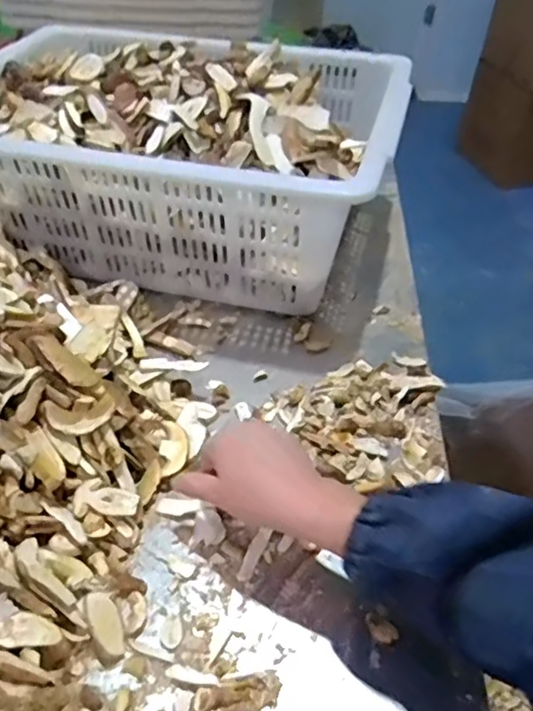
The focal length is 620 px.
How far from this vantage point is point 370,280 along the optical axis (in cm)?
82.6

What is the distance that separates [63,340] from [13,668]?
299 mm

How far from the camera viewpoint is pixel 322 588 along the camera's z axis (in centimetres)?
48.5

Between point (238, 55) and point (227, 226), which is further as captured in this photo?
point (238, 55)

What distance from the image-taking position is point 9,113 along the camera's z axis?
0.74m

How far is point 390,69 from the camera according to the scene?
35.13 inches

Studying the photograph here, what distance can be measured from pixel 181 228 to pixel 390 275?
29.4cm

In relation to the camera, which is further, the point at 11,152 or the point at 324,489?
the point at 11,152

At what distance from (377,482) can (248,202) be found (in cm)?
31.1

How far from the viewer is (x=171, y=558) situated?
1.618 feet

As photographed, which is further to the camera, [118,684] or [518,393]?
[518,393]

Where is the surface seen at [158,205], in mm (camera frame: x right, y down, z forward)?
(-117, -161, 680)

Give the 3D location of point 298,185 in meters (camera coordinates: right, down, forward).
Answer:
(0.030, -0.161, 0.611)

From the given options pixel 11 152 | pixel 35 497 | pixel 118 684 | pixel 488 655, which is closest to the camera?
pixel 488 655

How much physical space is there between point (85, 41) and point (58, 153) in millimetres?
422

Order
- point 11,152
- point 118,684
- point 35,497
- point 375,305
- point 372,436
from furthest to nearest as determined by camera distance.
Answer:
point 375,305 → point 11,152 → point 372,436 → point 35,497 → point 118,684

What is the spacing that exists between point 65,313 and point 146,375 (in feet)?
0.34

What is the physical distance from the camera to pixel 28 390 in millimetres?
505

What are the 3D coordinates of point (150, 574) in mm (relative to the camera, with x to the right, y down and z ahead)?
(-95, 179, 489)

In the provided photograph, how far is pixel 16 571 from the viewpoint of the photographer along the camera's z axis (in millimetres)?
427

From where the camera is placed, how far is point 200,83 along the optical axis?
753 mm

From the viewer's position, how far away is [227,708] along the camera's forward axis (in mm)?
408

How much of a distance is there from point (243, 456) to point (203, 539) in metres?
0.09
